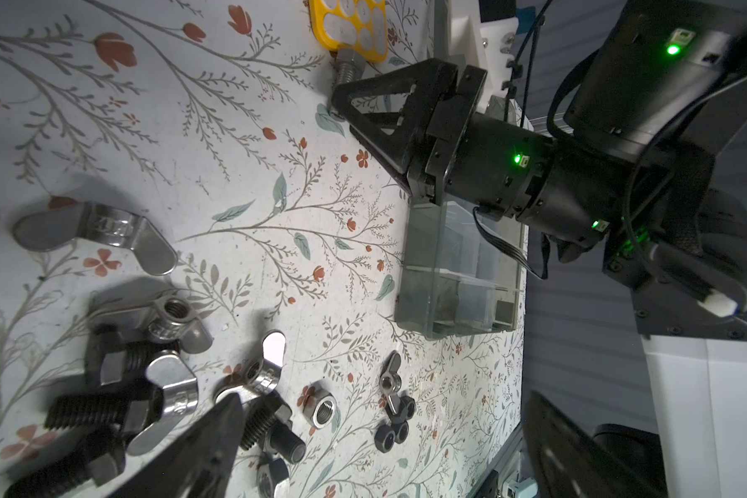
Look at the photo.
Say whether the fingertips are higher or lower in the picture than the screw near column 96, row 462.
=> Higher
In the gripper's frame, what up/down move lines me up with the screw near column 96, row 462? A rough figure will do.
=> 0.05 m down
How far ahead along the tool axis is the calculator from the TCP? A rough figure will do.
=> 0.23 m
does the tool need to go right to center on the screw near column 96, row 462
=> Nope
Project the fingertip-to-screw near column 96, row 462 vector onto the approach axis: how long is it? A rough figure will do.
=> 0.01 m
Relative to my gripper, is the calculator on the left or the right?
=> Left
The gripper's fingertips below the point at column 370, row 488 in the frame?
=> Nope
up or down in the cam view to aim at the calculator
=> Up
